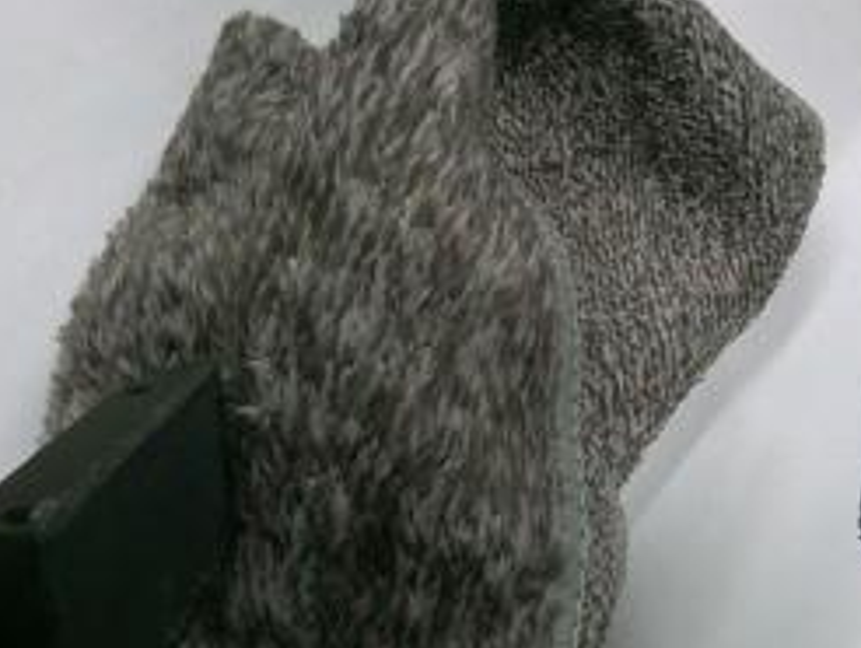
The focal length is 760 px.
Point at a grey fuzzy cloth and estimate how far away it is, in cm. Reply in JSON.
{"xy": [460, 229], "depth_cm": 10.4}
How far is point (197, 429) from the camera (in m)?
0.078
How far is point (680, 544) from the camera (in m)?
0.146
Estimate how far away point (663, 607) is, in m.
0.139
